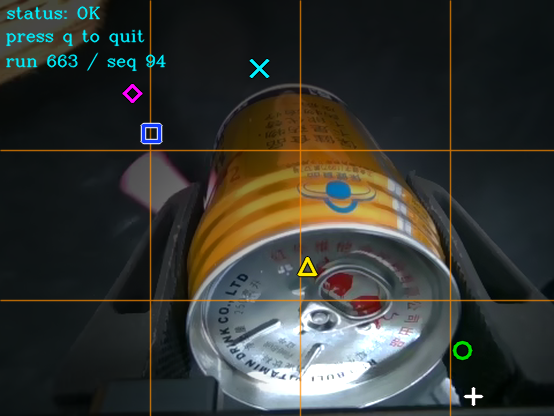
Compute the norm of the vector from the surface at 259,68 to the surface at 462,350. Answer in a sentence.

I'd say 9 inches.

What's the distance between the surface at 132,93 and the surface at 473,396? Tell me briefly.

Around 9 inches, point to point.

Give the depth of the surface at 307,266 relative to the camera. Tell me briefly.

Somewhere near 3 inches.

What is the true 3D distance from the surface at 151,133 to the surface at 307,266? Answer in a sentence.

It comes to 7 inches.

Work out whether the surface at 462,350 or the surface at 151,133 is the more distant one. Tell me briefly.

The surface at 151,133, by depth.

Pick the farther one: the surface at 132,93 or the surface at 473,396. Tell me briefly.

Farther: the surface at 132,93

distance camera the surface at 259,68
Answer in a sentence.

That's 10 inches.

